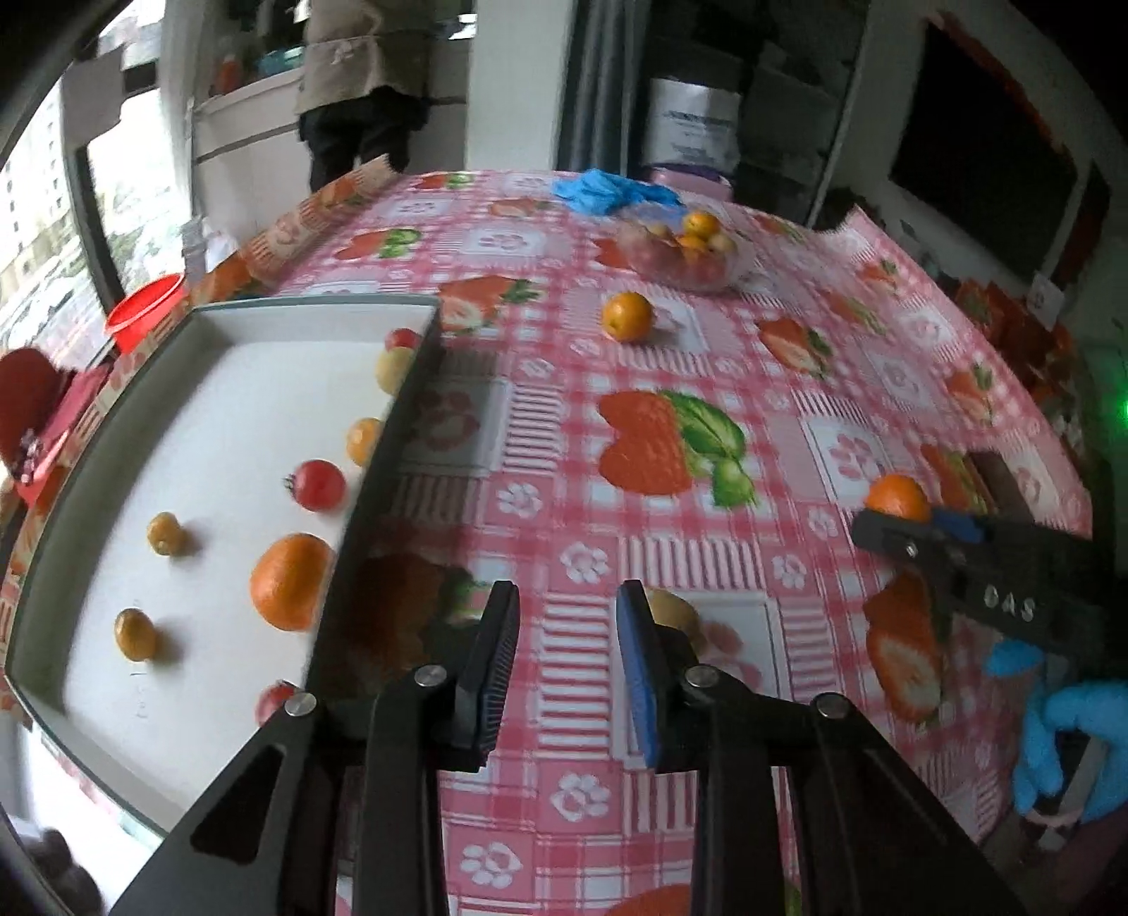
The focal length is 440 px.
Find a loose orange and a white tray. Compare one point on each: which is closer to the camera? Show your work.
Loose orange: at (628, 317), depth ≈ 25.2 cm
White tray: at (212, 394), depth ≈ 20.6 cm
Comparison: 20.6 < 25.2
Closer to the camera: white tray
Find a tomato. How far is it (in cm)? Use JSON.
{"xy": [319, 485], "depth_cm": 16.2}
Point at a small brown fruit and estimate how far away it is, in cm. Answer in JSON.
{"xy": [674, 611], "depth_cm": 14.7}
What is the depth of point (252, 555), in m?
0.152
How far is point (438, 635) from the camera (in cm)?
15.1
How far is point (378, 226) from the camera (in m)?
0.385
